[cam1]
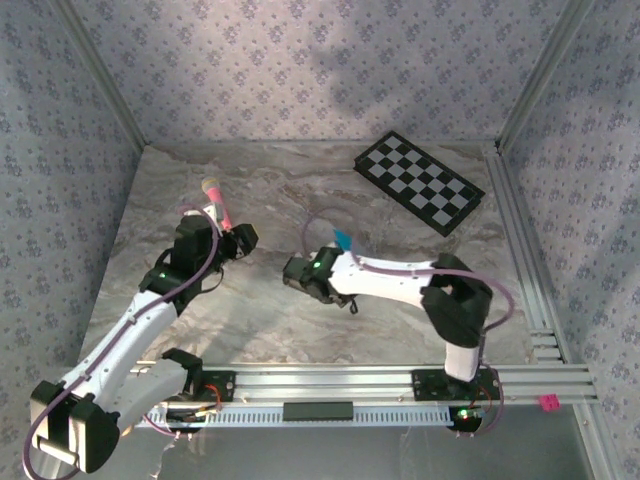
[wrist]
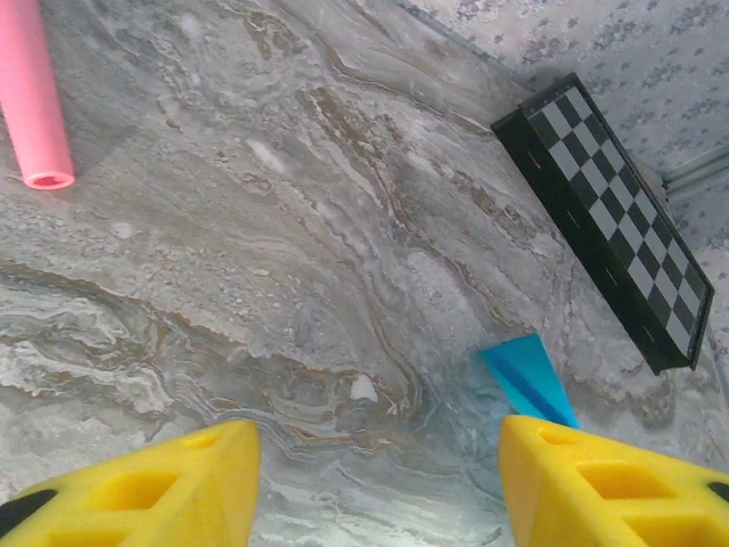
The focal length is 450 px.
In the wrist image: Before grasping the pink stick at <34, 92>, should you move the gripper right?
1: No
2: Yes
1: No
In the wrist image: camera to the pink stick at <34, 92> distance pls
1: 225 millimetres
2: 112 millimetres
1: 225 millimetres
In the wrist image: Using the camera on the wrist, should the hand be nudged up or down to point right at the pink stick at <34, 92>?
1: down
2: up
2: up
